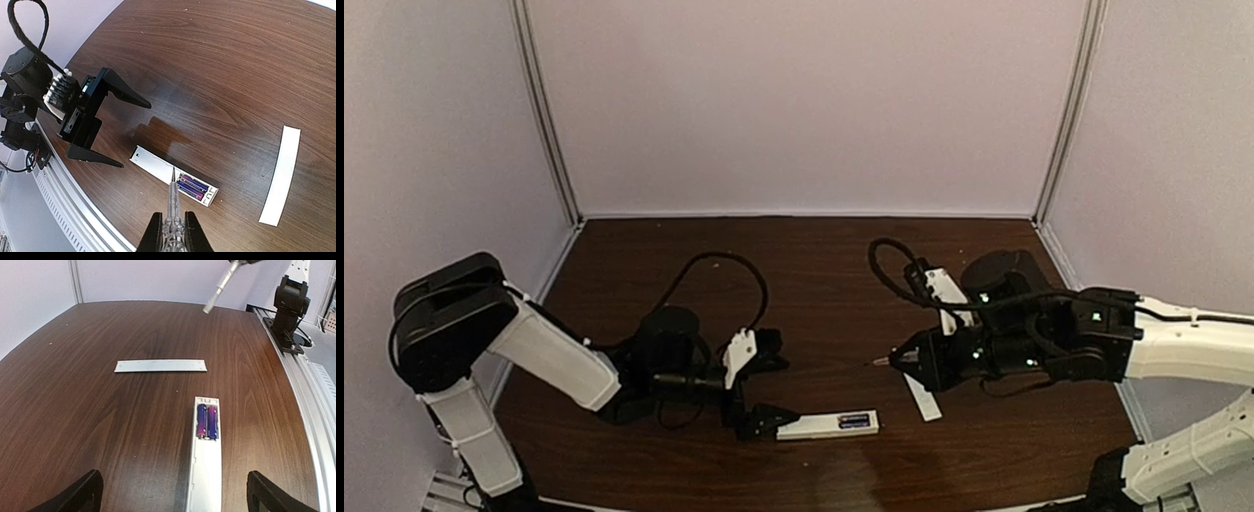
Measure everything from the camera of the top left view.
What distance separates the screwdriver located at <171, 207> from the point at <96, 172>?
29.4 centimeters.
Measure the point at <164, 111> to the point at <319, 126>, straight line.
27.9 centimeters.
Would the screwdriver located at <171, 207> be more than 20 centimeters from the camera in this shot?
No.
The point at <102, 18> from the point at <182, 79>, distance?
53.6 centimeters.
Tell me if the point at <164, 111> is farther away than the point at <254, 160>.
Yes.
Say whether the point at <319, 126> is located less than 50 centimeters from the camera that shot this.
Yes.
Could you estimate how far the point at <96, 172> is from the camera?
33.9 centimeters.
